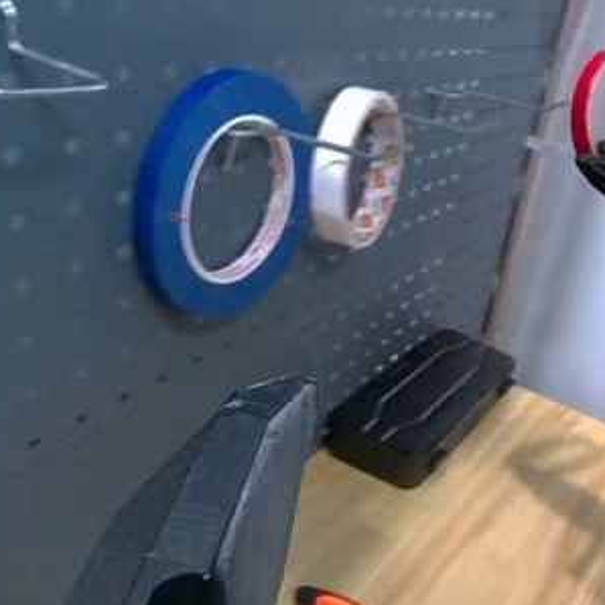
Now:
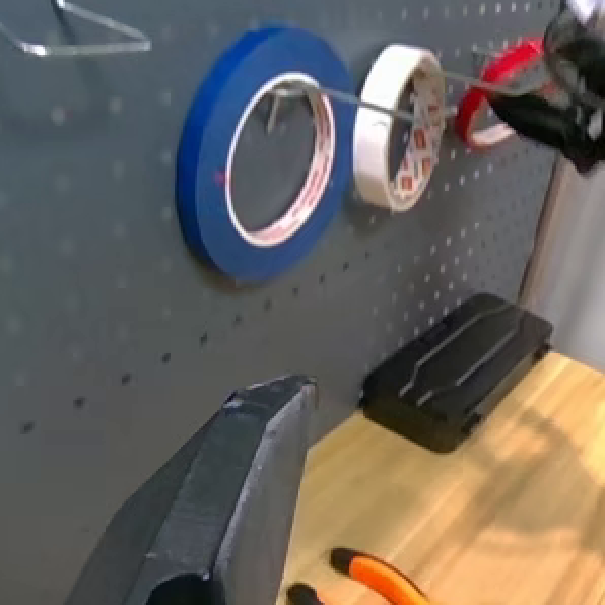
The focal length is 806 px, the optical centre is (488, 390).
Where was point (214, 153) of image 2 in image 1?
[171, 192]
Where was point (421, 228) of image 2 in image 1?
[381, 265]
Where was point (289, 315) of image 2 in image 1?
[250, 353]
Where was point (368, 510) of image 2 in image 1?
[332, 549]
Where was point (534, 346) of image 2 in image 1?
[498, 380]
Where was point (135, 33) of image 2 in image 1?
[90, 76]
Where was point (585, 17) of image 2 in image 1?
moved
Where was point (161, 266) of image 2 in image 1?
[119, 306]
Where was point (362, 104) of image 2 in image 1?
[319, 144]
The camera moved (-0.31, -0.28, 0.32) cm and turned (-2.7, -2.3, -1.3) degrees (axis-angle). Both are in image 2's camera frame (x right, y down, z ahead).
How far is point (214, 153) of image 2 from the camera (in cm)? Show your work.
Match in image 1: (171, 192)
Lens distortion: small
With the camera's turn undone = (171, 192) rotated by (2.7, 2.3, 1.3) degrees = (209, 148)
Shift in x = 209 - 214 = -5 px, too small to triangulate
Depth by eye ≈ 32.6 cm
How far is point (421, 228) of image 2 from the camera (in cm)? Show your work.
Match in image 1: (381, 265)
Lens distortion: small
With the camera's turn undone = (381, 265) rotated by (2.7, 2.3, 1.3) degrees = (416, 224)
Shift in x = 416 - 421 = -5 px, too small to triangulate
Depth by eye ≈ 54.7 cm
